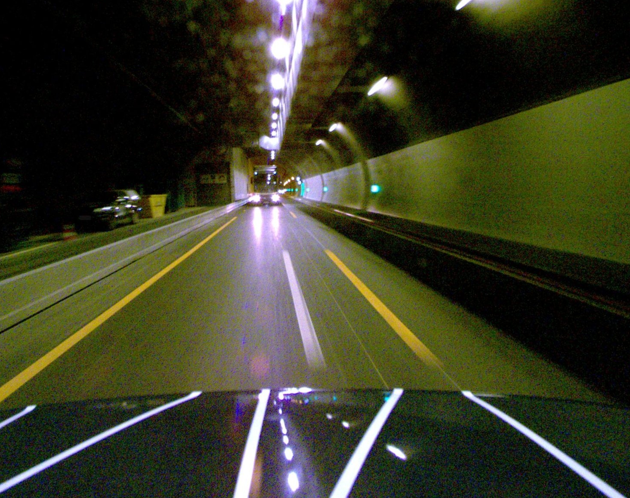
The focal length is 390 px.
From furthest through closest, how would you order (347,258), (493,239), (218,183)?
(218,183)
(493,239)
(347,258)

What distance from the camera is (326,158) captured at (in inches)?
1394

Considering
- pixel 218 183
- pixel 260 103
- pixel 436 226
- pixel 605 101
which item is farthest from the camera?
pixel 218 183

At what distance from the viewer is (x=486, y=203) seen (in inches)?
448

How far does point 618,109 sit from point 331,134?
20.8 metres

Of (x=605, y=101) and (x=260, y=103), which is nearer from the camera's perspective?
(x=605, y=101)

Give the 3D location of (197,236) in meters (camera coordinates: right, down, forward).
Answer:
(-4.52, -0.48, 14.49)

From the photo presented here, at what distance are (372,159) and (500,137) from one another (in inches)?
472

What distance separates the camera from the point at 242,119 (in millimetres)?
33751

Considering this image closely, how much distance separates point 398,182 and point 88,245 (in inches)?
525

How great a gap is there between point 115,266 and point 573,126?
933cm

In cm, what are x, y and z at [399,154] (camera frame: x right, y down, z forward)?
(364, -420, 1753)

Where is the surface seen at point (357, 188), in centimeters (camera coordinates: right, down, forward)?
(275, -416, 2710)

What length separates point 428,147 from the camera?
14423mm

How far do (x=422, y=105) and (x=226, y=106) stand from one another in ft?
62.8

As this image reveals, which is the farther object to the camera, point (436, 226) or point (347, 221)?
point (347, 221)

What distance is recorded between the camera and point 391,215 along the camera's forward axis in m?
19.1

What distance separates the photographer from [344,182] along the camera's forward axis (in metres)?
31.9

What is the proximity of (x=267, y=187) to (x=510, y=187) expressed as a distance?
29623 millimetres

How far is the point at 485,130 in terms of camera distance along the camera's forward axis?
35.3ft

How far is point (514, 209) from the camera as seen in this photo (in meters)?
10.1

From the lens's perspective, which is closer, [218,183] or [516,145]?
[516,145]

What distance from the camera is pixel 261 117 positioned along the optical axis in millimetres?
31780
